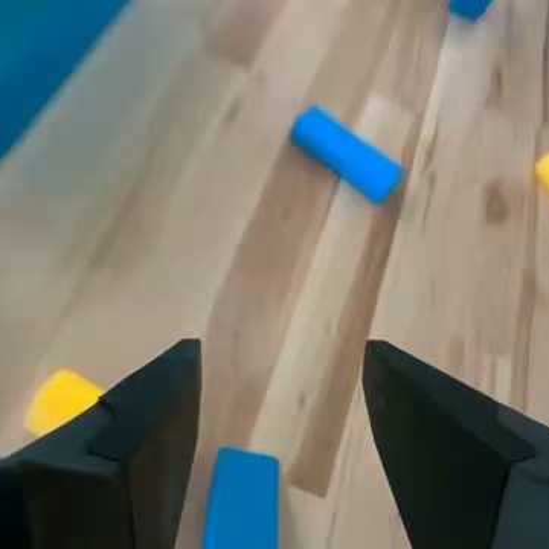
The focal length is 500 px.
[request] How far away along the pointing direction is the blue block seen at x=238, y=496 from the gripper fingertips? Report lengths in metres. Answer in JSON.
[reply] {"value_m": 0.08}
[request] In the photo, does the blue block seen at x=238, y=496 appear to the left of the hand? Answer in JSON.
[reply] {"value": true}
